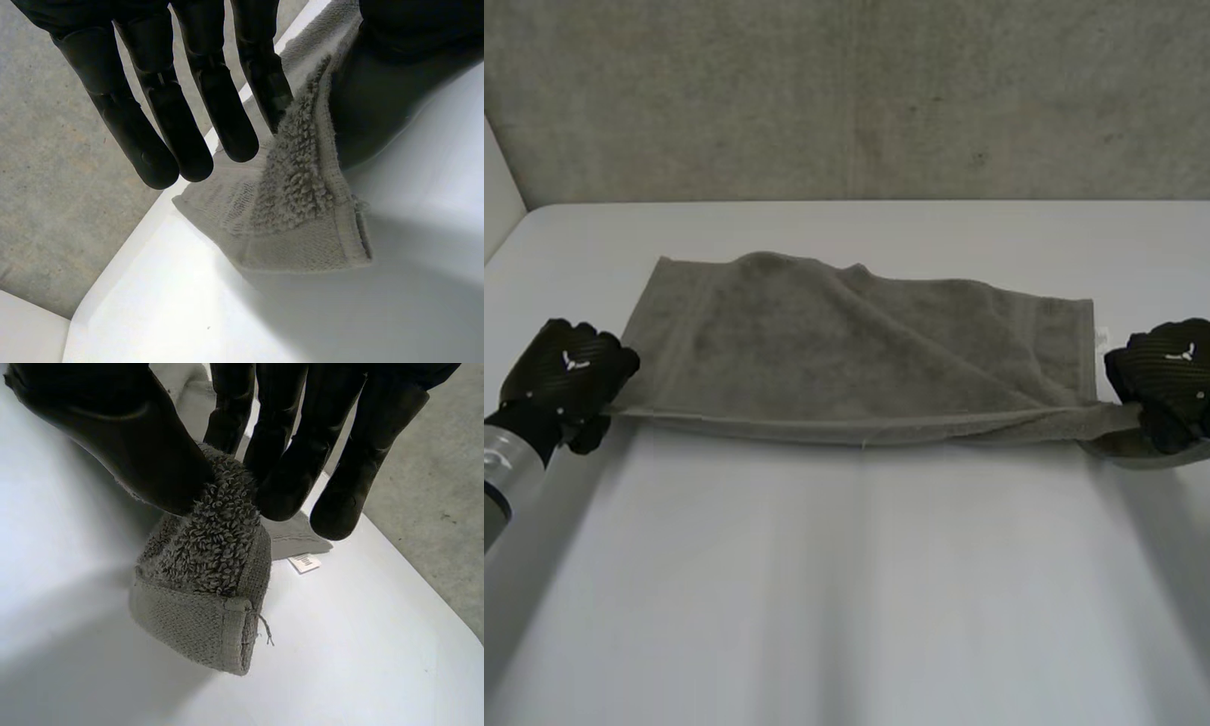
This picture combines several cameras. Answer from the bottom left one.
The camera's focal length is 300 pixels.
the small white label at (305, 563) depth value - 34.8 centimeters
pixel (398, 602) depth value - 44.4 centimeters
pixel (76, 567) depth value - 17.5 centimeters
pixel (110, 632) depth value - 16.5 centimeters
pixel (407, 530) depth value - 59.7 centimeters
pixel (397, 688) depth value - 30.7 centimeters
